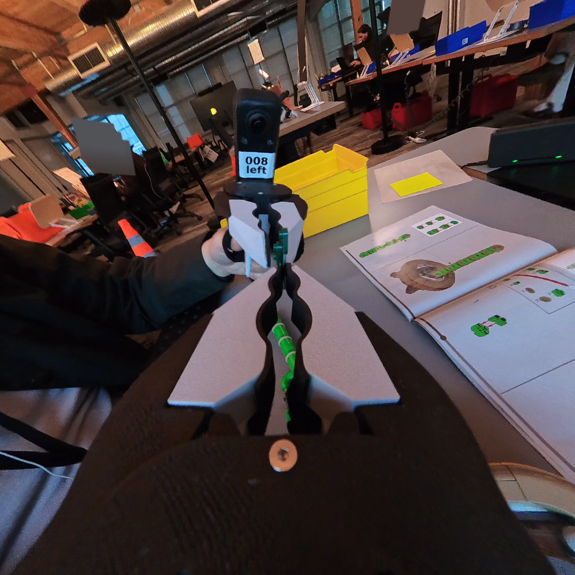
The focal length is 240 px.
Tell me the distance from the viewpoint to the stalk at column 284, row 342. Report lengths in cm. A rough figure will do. approximately 28 cm
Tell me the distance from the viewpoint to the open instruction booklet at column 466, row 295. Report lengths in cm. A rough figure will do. approximately 25 cm
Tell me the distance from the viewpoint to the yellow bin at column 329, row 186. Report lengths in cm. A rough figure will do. approximately 42 cm
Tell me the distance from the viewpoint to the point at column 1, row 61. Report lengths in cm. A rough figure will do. approximately 421 cm
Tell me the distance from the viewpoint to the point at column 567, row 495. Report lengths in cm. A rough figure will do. approximately 11 cm
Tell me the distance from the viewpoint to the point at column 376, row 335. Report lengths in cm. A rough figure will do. approximately 9 cm
